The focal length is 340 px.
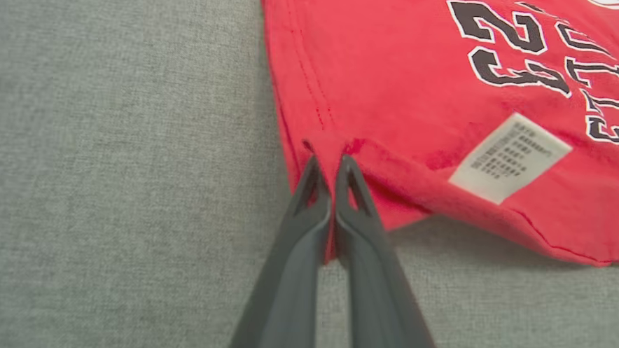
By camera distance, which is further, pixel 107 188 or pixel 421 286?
pixel 421 286

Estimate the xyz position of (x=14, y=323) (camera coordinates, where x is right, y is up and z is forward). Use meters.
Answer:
(-0.100, -0.051, 0.119)

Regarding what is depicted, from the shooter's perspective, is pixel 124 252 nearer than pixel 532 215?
Yes

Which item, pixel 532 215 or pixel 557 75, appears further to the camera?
pixel 557 75

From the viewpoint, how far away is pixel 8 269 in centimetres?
12.3

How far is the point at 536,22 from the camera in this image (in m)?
0.268

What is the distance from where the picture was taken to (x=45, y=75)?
150 millimetres

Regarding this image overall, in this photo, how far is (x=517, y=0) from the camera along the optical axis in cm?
27.6

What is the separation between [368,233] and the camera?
7.7 centimetres

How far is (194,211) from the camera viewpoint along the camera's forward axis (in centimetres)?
14.6

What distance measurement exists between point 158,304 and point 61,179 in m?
0.063

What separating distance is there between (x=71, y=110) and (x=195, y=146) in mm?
55

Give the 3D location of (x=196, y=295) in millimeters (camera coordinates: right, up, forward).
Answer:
(-44, -47, 138)

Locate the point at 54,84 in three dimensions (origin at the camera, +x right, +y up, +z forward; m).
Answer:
(-0.113, 0.040, 0.149)

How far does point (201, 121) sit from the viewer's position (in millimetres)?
160

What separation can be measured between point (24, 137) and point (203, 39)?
0.300 feet

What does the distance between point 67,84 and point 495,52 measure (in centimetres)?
26.3

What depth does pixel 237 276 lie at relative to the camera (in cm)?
14.4

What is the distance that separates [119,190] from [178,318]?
0.056 meters

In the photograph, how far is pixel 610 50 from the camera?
28.6 cm

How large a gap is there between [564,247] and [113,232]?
0.225 meters

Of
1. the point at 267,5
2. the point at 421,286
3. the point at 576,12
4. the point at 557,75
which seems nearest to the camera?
the point at 421,286

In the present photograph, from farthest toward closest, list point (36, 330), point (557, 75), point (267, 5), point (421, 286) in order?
point (557, 75) → point (267, 5) → point (421, 286) → point (36, 330)
